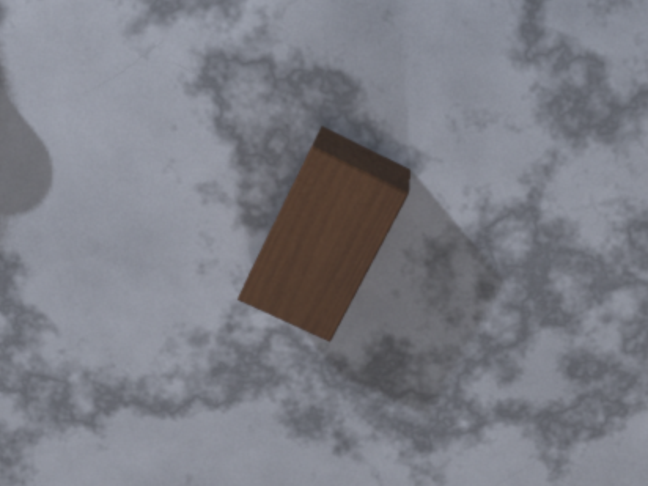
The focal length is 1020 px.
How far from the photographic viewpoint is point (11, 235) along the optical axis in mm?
402

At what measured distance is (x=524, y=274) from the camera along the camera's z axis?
387mm

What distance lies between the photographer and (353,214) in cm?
35.3

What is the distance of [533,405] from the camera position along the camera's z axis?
0.41 metres

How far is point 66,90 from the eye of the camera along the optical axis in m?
0.38

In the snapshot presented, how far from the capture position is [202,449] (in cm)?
42.6

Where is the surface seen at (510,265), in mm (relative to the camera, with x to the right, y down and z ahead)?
(71, 8, 387)

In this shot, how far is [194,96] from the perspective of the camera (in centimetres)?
37.7

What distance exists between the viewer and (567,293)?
0.39 meters

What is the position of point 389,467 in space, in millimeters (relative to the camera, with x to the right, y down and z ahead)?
(27, 92, 421)
